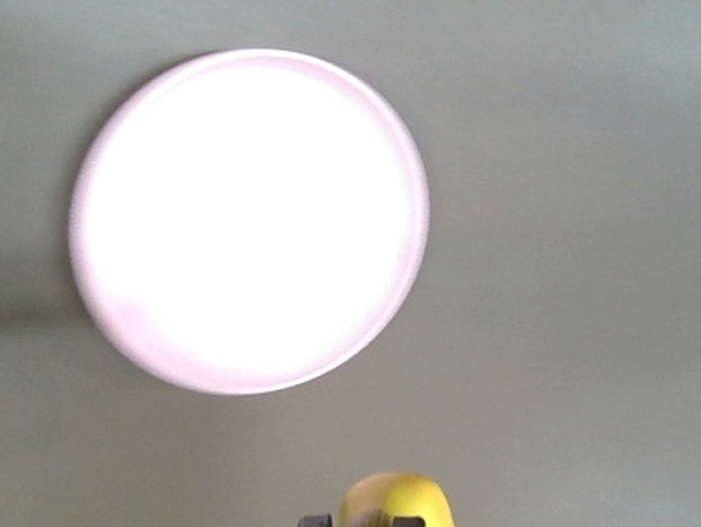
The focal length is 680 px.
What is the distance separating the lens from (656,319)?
575 millimetres

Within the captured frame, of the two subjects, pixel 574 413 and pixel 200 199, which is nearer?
pixel 200 199

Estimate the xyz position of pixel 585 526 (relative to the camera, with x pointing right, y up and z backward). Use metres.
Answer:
(0.231, -0.258, -0.629)

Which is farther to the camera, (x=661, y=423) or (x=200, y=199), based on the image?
(x=661, y=423)

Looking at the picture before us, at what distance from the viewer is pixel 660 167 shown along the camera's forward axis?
51.8 centimetres

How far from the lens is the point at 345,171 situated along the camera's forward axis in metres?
0.396

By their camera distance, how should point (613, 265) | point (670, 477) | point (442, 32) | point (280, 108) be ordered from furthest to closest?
point (670, 477) > point (613, 265) > point (442, 32) > point (280, 108)

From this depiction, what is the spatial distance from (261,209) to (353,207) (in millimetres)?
55

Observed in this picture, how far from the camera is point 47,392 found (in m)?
0.383

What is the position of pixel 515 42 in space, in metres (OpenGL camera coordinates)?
(0.106, 0.141, -0.433)

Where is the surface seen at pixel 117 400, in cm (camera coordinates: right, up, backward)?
(-13.6, -8.1, -40.0)

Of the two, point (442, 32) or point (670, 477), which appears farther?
point (670, 477)

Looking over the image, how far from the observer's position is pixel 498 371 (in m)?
0.516

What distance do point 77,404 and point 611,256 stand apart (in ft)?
1.309

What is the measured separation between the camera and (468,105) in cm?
43.4

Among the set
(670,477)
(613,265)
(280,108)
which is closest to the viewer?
(280,108)

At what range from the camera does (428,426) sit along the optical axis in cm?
50.5

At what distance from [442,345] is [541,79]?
0.196m

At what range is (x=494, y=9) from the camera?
42.0cm

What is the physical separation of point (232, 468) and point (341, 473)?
0.275ft

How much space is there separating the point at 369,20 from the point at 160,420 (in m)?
0.267

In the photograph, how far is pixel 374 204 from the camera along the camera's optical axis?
408 mm

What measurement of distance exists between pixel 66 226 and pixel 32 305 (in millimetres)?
46
